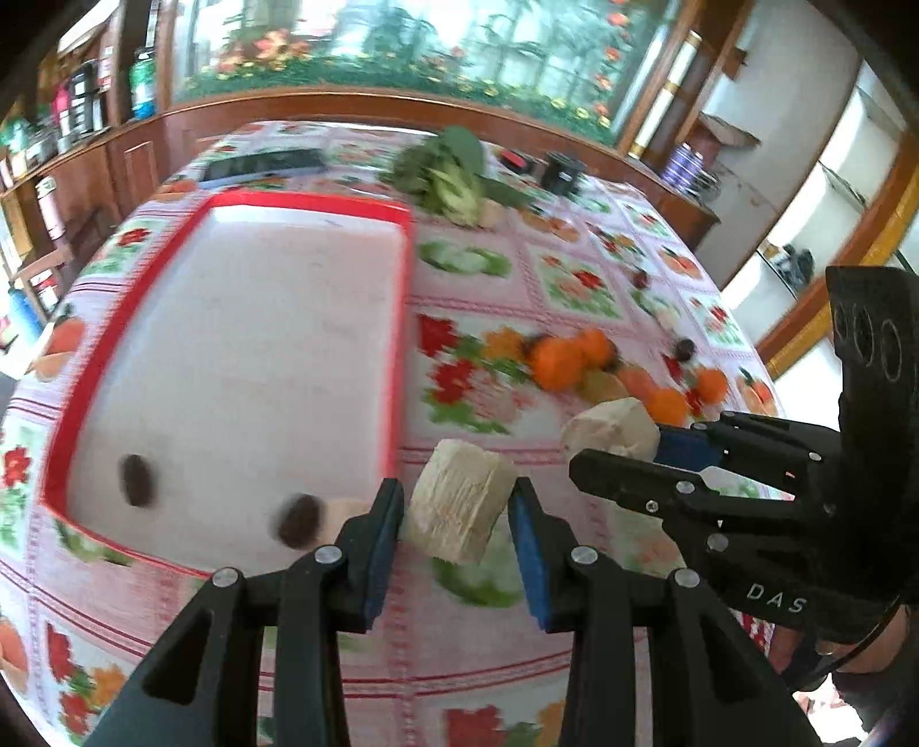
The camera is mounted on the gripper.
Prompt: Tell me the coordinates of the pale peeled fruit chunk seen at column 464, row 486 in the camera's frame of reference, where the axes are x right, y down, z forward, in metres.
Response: (0.003, 0.027, 0.104)

